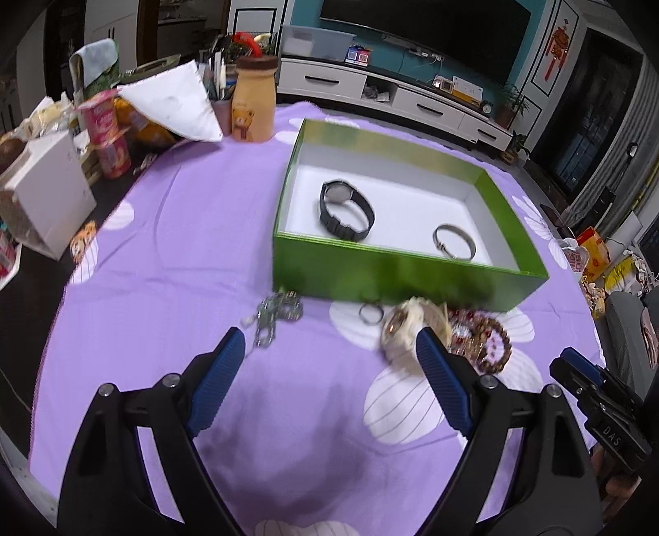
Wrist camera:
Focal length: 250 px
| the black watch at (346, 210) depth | 29.2 cm |
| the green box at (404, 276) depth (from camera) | 18.9 cm |
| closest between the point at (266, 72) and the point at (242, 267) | the point at (242, 267) |
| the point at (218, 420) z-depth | 13.9 cm |
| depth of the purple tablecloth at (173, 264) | 20.3 cm |
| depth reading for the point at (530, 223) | 40.8 cm |
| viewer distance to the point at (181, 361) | 15.7 cm |
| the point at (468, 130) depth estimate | 166.9 cm |
